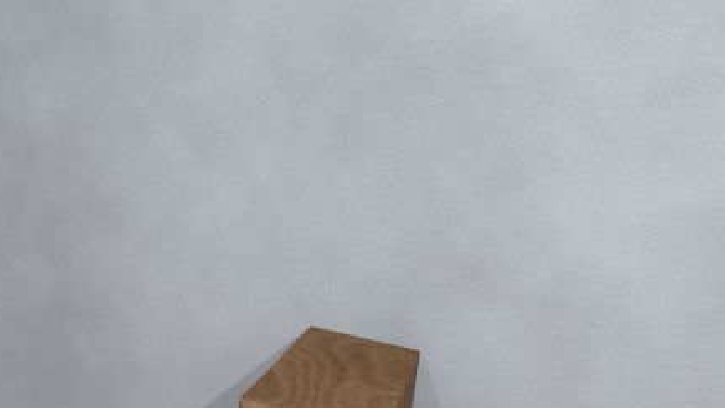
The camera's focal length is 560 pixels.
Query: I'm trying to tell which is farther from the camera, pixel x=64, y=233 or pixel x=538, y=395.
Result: pixel x=64, y=233
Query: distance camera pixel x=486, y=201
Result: 157 mm
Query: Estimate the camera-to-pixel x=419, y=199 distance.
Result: 162 mm
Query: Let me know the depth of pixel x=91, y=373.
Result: 204 mm
